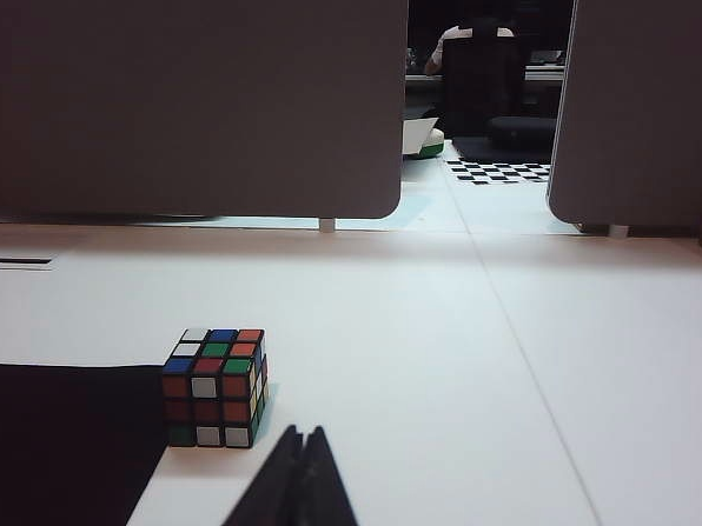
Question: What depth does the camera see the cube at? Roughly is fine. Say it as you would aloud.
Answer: thirty-four centimetres

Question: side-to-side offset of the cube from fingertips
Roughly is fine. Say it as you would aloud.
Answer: nine centimetres to the left

